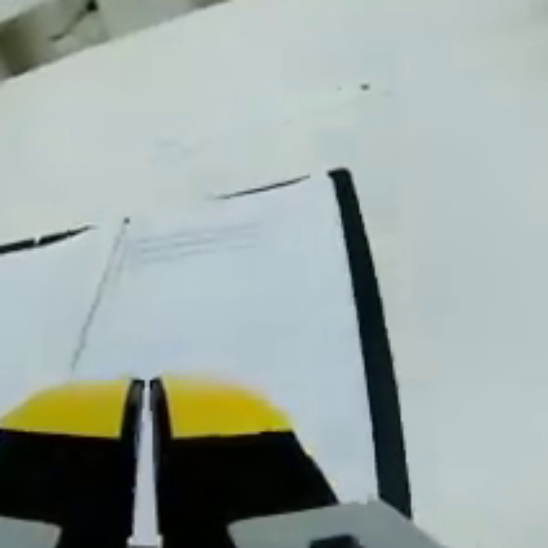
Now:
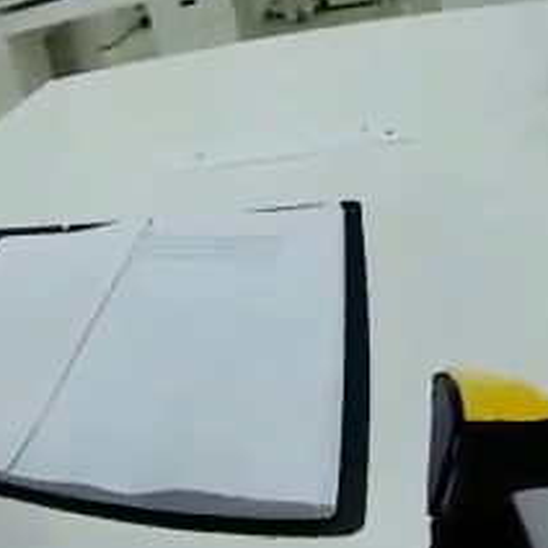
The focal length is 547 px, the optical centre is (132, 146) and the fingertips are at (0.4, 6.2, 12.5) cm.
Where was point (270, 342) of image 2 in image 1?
[278, 343]
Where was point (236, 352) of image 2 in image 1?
[244, 360]
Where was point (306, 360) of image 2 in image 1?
[321, 358]
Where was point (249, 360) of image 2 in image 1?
[259, 367]
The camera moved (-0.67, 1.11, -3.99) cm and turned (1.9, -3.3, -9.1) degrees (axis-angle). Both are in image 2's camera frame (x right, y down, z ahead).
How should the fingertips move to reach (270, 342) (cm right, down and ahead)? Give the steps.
Same point in image 1: (278, 343)
Lens distortion: noticeable, but triangulation still works here
Corrected for the turn = (278, 343) rotated by (-1.9, 3.3, 9.1) degrees = (279, 391)
Shift in y = 391 - 342 = 49 px
Pixels from centre = 391 - 146 = 245 px
Depth = (focal length * move down - pixels from centre * move ahead) / shift = (547 * 1.11 - 245 * (-3.99)) / 49 = (607.17 - (-977.55)) / 49 = 1584.72 / 49 = 32.3 cm
Right of the camera ≈ 8.7 cm
Down from the camera ≈ 12.4 cm
From the fingertips = (right, down, depth) - fingertips = (8.7, 12.4, 32.3) - (0.4, 6.2, 12.5) = (8.3, 6.2, 19.8) cm
Between the fingers? no
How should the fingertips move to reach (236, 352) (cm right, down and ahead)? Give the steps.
Same point in image 1: (244, 360)
Lens distortion: noticeable, but triangulation still works here
Corrected for the turn = (244, 360) rotated by (-1.9, 3.3, 9.1) degrees = (241, 402)
Shift in y = 402 - 352 = 50 px
Pixels from centre = 402 - 146 = 256 px
Depth = (focal length * move down - pixels from centre * move ahead) / shift = (547 * 1.11 - 256 * (-3.99)) / 50 = (607.17 - (-1021.44)) / 50 = 1628.61 / 50 = 32.6 cm
Right of the camera ≈ 6.6 cm
Down from the camera ≈ 13.1 cm
From the fingertips = (right, down, depth) - fingertips = (6.6, 13.1, 32.6) - (0.4, 6.2, 12.5) = (6.2, 6.9, 20.1) cm
Between the fingers? no
